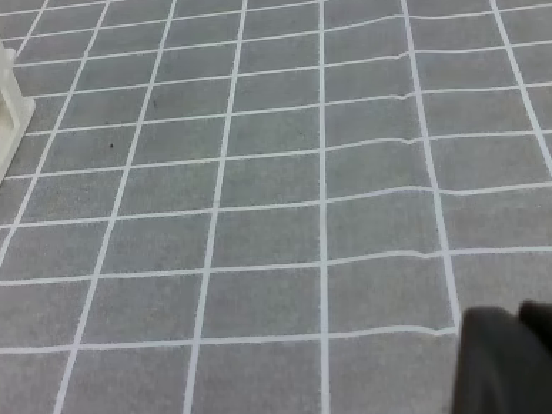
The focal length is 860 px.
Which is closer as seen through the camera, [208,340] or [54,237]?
[208,340]

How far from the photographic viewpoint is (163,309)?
0.333 metres

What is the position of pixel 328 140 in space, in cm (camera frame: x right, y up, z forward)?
(2.4, 3.1, 40.6)

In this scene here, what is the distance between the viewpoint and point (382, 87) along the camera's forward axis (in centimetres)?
43.3

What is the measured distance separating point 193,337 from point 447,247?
10.3 centimetres

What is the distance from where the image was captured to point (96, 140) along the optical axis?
0.433 m

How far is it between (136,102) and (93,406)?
0.660 ft

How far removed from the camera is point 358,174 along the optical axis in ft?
1.252

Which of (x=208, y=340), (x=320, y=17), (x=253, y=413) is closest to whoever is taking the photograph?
(x=253, y=413)

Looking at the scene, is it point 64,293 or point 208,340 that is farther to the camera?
point 64,293

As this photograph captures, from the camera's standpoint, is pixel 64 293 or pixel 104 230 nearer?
pixel 64 293

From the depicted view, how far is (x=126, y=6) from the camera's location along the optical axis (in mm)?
553

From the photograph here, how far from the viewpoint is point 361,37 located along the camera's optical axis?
476 mm

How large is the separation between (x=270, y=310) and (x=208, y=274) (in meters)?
0.033

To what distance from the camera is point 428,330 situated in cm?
30.8

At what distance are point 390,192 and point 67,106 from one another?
192mm

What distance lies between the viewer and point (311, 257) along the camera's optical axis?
345 millimetres

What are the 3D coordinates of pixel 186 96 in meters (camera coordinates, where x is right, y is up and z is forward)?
(-0.047, 0.058, 0.454)

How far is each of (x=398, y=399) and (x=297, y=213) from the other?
4.09 inches

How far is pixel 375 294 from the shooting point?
32.4 cm

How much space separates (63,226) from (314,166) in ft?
0.380

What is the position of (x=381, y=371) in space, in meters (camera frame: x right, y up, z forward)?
(0.035, -0.055, 0.297)

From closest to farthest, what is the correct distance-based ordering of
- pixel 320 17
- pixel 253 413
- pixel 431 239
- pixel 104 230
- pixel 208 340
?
1. pixel 253 413
2. pixel 208 340
3. pixel 431 239
4. pixel 104 230
5. pixel 320 17
